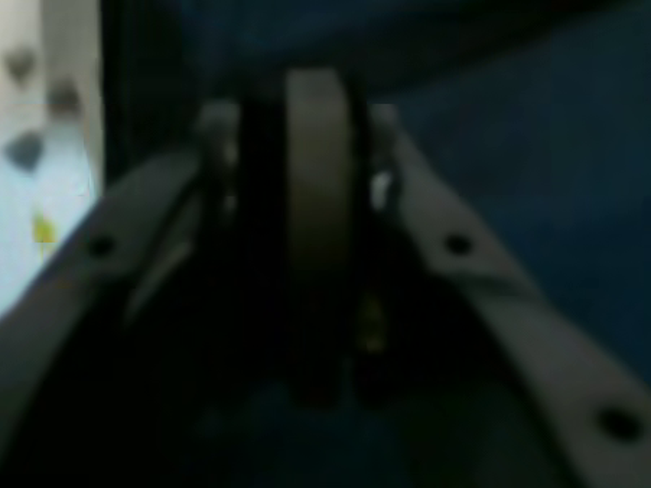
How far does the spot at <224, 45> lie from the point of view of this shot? In this image, the depth of the spot at <224, 45> is roughly 14.8 cm.
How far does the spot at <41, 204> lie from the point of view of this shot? In this image, the depth of the spot at <41, 204> is roughly 16.5 cm.
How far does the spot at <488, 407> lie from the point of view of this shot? In this image, the depth of the spot at <488, 407> is roughly 7.5 cm.
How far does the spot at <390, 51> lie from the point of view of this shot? In this image, the depth of the spot at <390, 51> is roughly 16.3 cm.
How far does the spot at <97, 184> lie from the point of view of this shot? In this image, the depth of the spot at <97, 184> is roughly 16.7 cm.
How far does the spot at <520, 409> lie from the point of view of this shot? In this image, the depth of the spot at <520, 409> is roughly 6.8 cm.
